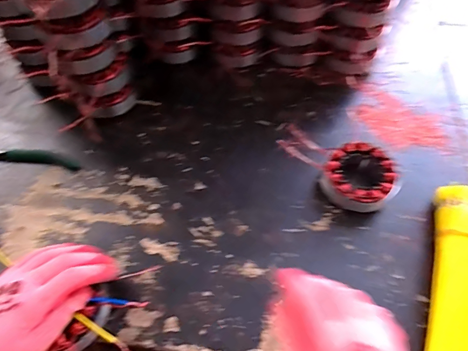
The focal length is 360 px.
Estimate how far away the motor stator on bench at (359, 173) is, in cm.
45.5
